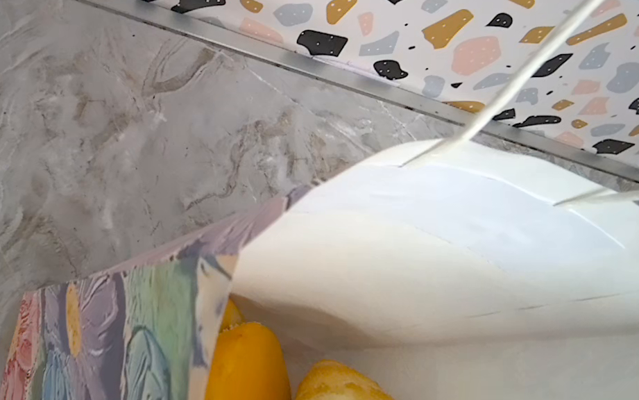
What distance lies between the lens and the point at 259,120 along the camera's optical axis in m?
0.456

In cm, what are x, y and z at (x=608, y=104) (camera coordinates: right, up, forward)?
(34.8, 11.8, 72.3)

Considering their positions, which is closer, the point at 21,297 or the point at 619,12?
the point at 21,297

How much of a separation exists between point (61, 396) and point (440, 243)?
0.497 ft

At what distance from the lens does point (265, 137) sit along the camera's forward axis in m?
0.455

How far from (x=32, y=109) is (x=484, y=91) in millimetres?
549

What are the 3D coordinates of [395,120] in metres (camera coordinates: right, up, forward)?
(0.078, 0.085, 0.575)

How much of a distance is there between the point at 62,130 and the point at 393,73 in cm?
41.2

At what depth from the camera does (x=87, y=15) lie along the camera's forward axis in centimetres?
37.7

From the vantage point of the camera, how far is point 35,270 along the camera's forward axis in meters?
0.292

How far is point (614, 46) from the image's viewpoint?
61.8 centimetres

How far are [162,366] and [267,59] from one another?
435 millimetres

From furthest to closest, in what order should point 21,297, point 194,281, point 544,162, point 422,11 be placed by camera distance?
point 422,11 > point 21,297 > point 544,162 > point 194,281

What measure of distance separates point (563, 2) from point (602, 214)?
43.3 cm

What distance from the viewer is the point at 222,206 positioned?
0.403m

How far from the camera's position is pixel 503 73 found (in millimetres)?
637

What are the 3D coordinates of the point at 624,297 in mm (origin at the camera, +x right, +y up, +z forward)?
(100, -31, 201)

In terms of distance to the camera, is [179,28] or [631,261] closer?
[631,261]

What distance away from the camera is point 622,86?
0.687 metres

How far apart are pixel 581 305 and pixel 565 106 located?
0.569 metres

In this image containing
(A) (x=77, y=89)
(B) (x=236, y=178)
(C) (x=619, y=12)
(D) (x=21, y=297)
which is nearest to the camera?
(D) (x=21, y=297)

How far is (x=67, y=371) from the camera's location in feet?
0.488
